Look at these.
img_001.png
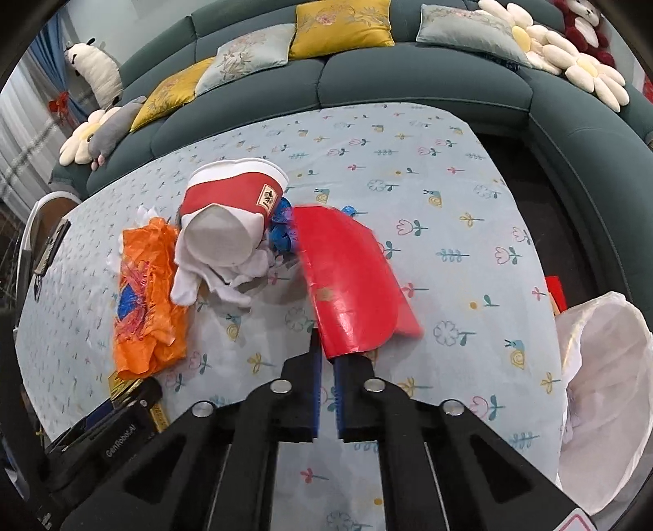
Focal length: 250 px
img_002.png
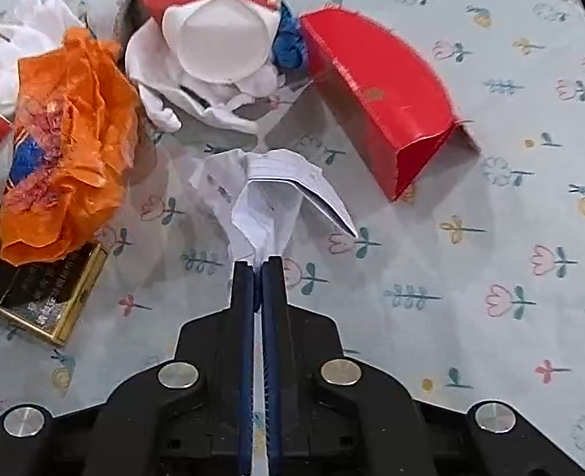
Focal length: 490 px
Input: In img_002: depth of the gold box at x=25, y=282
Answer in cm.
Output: 22.5 centimeters
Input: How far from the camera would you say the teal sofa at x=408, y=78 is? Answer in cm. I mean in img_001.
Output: 53.8 centimeters
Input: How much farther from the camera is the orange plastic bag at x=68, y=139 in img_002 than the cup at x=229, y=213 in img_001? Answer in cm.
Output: 8.8 centimeters
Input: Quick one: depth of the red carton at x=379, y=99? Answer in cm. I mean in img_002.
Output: 19.7 centimeters
